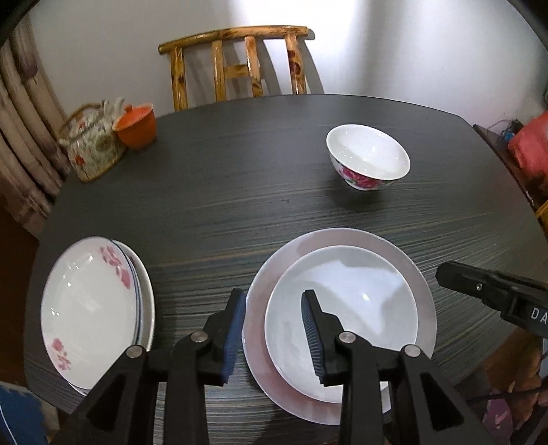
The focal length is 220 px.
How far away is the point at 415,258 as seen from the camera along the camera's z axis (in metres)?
0.21

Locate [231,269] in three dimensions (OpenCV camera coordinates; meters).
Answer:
(-0.042, 0.046, 0.213)

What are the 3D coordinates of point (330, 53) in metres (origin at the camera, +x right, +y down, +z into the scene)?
(0.164, -0.500, 0.491)

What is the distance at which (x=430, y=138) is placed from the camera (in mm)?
354

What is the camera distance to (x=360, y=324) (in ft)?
0.46

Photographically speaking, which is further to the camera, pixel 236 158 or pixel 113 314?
pixel 236 158

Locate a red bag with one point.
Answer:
(534, 150)

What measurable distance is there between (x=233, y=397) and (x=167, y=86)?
0.72 metres

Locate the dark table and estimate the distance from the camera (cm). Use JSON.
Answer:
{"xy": [241, 189], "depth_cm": 27.1}

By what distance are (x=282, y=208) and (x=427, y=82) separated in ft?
2.53

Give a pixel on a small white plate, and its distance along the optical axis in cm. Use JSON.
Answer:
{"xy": [348, 304], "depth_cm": 14.5}

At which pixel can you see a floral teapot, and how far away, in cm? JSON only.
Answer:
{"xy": [93, 146], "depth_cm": 27.3}

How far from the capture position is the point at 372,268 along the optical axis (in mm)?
149

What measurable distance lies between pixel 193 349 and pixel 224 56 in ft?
2.05

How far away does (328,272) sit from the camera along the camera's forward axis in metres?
0.15

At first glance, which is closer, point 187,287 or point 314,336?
point 314,336

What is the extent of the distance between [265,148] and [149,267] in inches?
9.02

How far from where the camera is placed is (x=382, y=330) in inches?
5.30

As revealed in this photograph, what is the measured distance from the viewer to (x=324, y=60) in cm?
51.2

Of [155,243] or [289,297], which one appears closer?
[289,297]

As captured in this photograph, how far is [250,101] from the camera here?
415 mm

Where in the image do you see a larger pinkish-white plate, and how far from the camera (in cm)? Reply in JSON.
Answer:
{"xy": [348, 238], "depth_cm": 16.3}

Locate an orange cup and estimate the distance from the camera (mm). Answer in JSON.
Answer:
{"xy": [136, 127], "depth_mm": 295}
